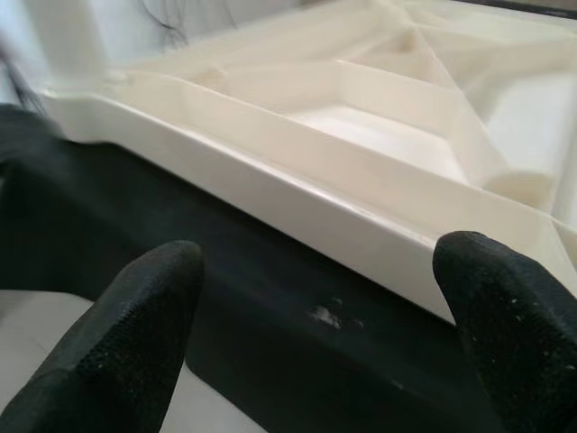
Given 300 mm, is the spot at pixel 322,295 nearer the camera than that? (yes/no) Yes
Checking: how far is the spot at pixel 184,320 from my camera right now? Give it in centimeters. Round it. 8
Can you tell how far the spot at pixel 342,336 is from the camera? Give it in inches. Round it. 6
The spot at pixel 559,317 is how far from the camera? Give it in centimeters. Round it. 6
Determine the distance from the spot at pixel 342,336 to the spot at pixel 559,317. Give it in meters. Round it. 0.10
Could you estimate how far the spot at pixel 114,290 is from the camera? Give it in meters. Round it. 0.07
